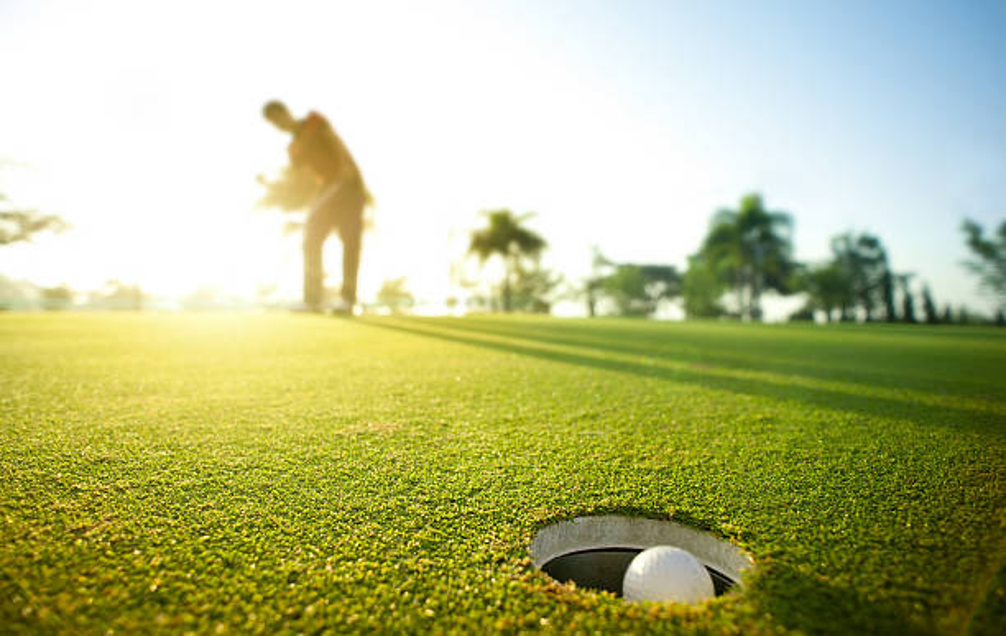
Question: Does the surface at (612,510) fall at a range of less than 530 mm from the camera?
a: Yes b: No
Answer: a

Question: please estimate depth for the white golf ball at pixel (666,577)
a: 255 mm b: 385 mm
Answer: a

Question: What distance separates the golf hole from the camera?
a: 281 mm b: 145 mm
Answer: a

Question: depth from camera for the surface at (702,534)
a: 132 mm b: 268 mm c: 545 mm d: 65 mm
Answer: b

